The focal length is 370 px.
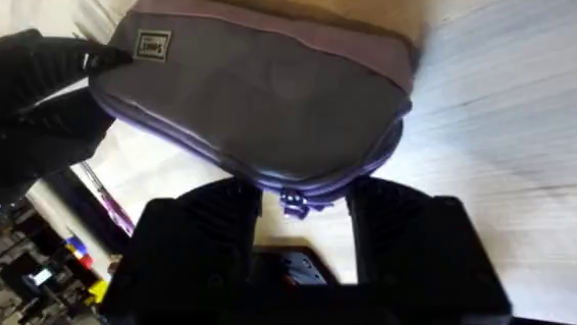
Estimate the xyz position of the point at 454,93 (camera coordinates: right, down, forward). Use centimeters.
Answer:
(9.2, -3.9, 20.4)

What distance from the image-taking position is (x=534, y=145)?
0.634 feet

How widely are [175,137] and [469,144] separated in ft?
0.56

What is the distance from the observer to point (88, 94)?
0.26 m

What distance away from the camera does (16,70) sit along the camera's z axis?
0.753 feet

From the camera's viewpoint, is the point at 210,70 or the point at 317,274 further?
the point at 317,274

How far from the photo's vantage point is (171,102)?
205 mm

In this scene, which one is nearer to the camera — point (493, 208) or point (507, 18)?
point (507, 18)

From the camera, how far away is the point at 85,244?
150.8 cm

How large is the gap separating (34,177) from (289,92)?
192 millimetres

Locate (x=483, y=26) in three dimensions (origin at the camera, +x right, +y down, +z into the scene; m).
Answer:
(0.094, -0.066, 0.175)

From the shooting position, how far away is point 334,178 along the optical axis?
0.574 feet

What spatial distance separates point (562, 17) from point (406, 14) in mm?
70

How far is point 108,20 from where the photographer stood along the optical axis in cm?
39.6

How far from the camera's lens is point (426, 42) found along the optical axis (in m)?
0.20

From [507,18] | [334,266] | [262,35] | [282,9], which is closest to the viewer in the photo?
[507,18]

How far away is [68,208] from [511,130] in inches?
53.96
